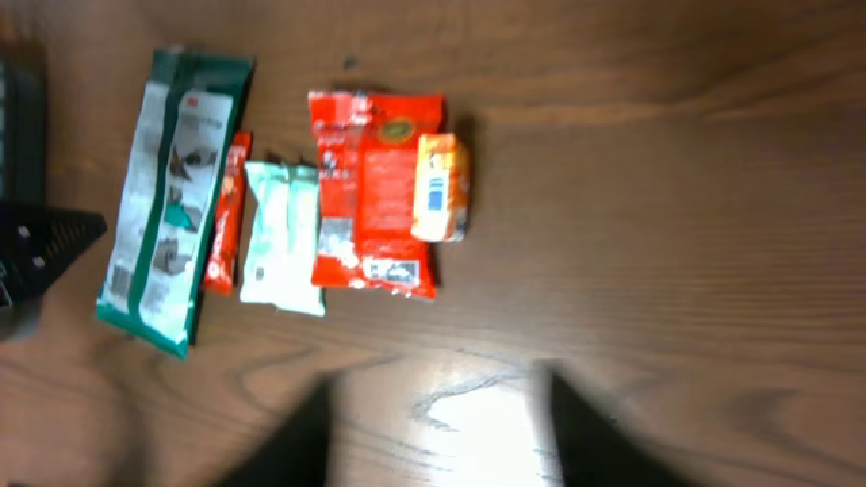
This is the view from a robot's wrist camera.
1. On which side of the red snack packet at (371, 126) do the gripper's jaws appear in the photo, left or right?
right
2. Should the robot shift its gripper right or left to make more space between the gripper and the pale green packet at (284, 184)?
right
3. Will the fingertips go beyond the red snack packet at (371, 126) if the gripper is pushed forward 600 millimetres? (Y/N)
Y
